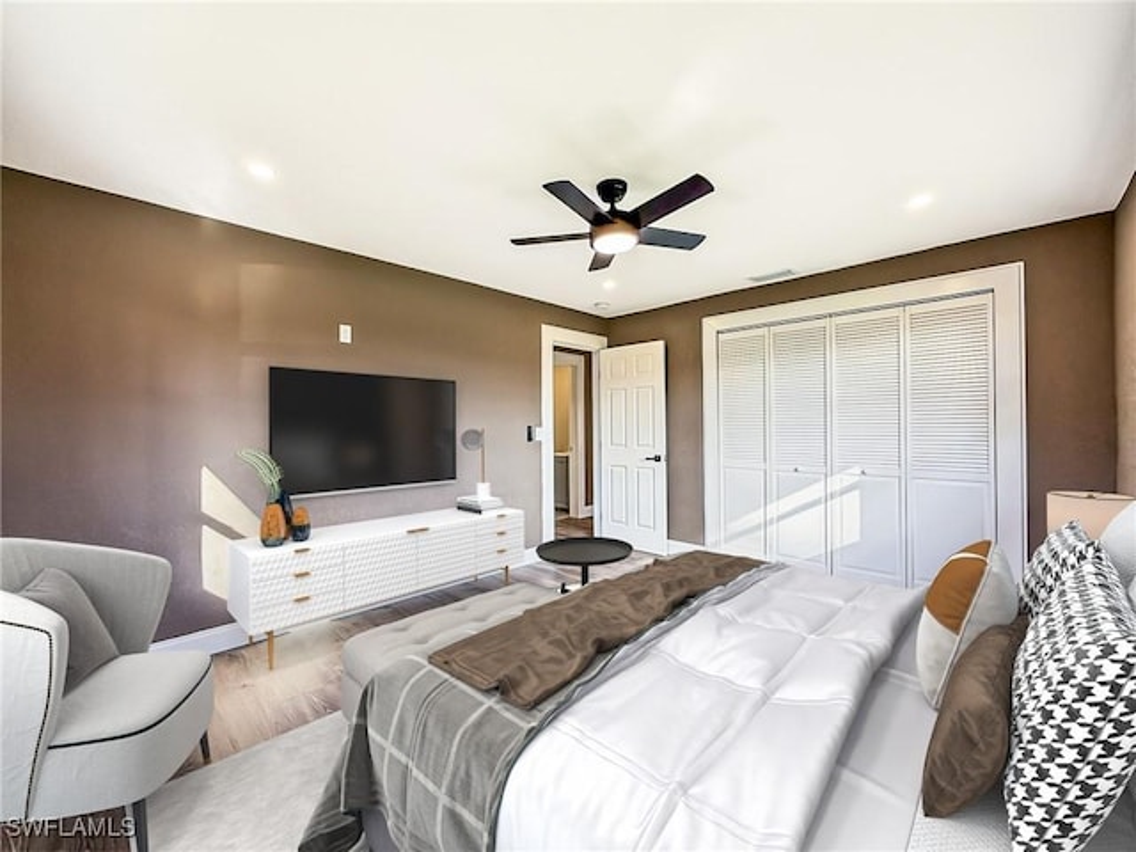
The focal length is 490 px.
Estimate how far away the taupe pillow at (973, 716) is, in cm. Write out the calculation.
Endpoints: (991, 626), (957, 813)
True span ≈ 34.1 cm
Span in pixels = √((991 − 957)² + (813 − 626)²) = 190 px
Depth = focal length × true span ÷ span in pixels = 490 × 34.1 ÷ 190 = 87.9 cm
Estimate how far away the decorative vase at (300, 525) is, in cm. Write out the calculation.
Endpoints: (302, 506), (299, 541)
True span ≈ 21.1 cm
Span in pixels = √((302 − 299)² + (541 − 506)²) = 35 px
Depth = focal length × true span ÷ span in pixels = 490 × 21.1 ÷ 35 = 295.4 cm
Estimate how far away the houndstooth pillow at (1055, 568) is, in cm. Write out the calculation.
Endpoints: (1021, 611), (1094, 540)
True span ≈ 28.3 cm
Span in pixels = √((1094 − 1021)² + (611 − 540)²) = 102 px
Depth = focal length × true span ÷ span in pixels = 490 × 28.3 ÷ 102 = 136.0 cm
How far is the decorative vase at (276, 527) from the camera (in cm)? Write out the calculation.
Endpoints: (274, 501), (274, 547)
True span ≈ 25.5 cm
Span in pixels = 547 − 501 = 46 px
Depth = focal length × true span ÷ span in pixels = 490 × 25.5 ÷ 46 = 271.6 cm
